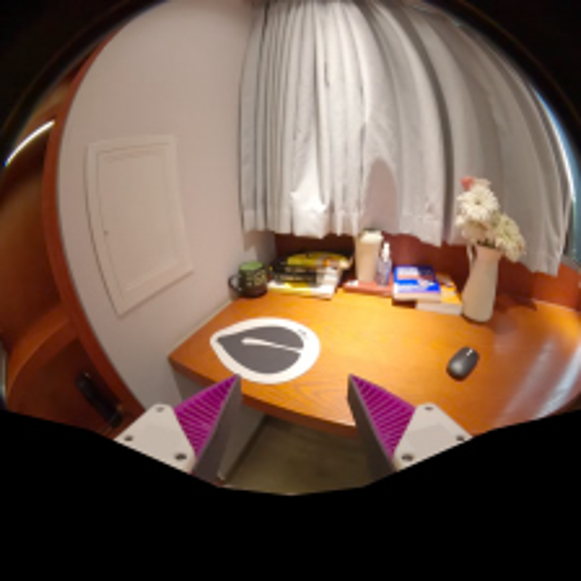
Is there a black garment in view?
No
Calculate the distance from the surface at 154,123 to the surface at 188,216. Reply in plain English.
approx 264 mm
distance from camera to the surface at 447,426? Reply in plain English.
About 69 mm.
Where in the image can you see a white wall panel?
136,221
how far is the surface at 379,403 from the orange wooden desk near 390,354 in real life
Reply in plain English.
It comes to 383 mm.
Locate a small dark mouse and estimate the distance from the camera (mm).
462,361, 348 mm
